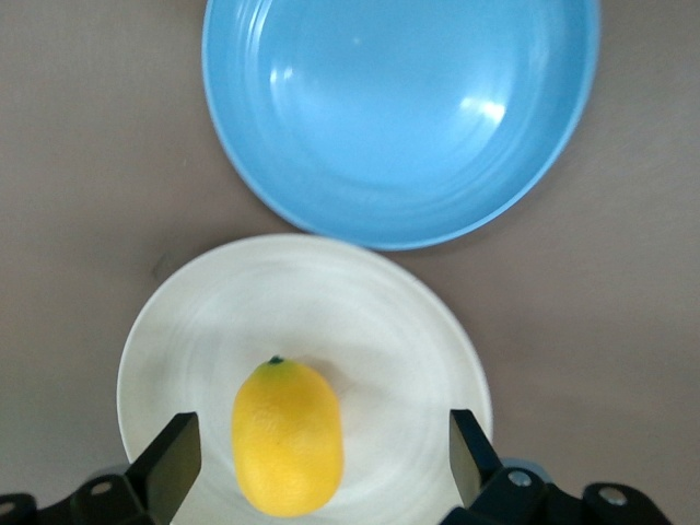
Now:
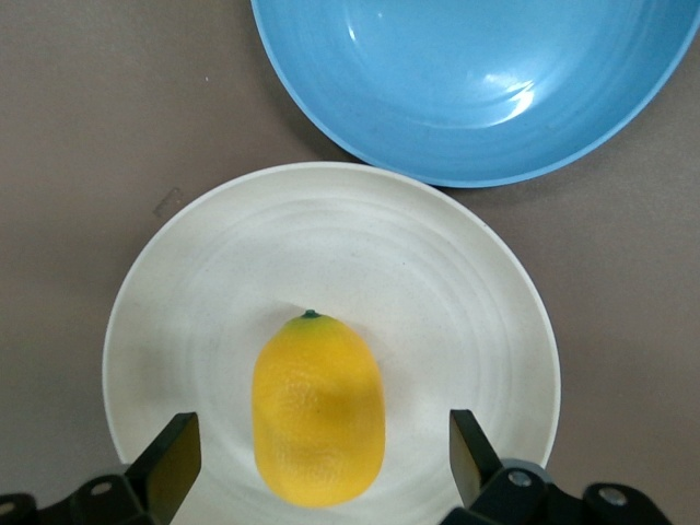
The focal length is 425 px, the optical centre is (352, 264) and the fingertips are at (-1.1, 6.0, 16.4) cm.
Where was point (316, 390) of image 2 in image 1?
[277, 425]
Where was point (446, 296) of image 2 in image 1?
[396, 334]
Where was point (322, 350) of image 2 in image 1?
[282, 392]
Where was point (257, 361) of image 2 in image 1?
[236, 397]
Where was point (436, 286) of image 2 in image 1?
[387, 325]
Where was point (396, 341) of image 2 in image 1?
[357, 373]
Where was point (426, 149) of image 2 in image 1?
[368, 212]
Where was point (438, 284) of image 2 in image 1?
[388, 325]
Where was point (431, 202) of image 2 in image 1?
[373, 263]
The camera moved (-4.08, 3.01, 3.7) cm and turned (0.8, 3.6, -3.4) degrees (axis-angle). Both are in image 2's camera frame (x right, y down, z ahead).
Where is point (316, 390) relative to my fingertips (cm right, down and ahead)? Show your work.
In image 1: (277, 425)
Lens distortion: small
Without the rotation = (277, 425) rotated by (-0.8, -3.6, 3.4) degrees = (239, 428)
Parallax in x = 239 - 316 = -77 px
Pixels from centre = 239 - 352 = -113 px
Depth = (focal length * move right - pixels from centre * move ahead) / parallax = (425 * (-4.08) - (-113) * 3.7) / (-77) = (-1734 - (-418.1)) / (-77) = -1315.9 / (-77) = 17.1 cm
Right of the camera = (x - centre x) * depth / focal length = (316 - 352) * 17.1 / 425 = -1.4 cm
Down from the camera = (y - centre y) * depth / focal length = (390 - 264) * 17.1 / 425 = 5.1 cm
From the fingertips = (right, down, depth) - fingertips = (-1.4, 5.1, 17.1) - (-1.1, 6.0, 16.4) = (-0.3, -0.9, 0.7) cm
Is that point where the fingertips would close? maybe
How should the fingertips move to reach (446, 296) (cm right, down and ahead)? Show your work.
In image 1: (396, 334)
Lens distortion: small
Without the rotation = (396, 334) rotated by (-0.8, -3.6, 3.4) degrees = (365, 341)
Parallax in x = 365 - 446 = -81 px
Pixels from centre = 365 - 352 = 13 px
Depth = (focal length * move right - pixels from centre * move ahead) / parallax = (425 * (-4.08) - 13 * 3.7) / (-81) = (-1734 - 48.1) / (-81) = -1782.1 / (-81) = 22.0 cm
Right of the camera = (x - centre x) * depth / focal length = (446 - 352) * 22.0 / 425 = 4.9 cm
Down from the camera = (y - centre y) * depth / focal length = (296 - 264) * 22.0 / 425 = 1.7 cm
From the fingertips = (right, down, depth) - fingertips = (4.9, 1.7, 22.0) - (-1.1, 6.0, 16.4) = (6.0, -4.3, 5.6) cm
Is that point where the fingertips would close? no
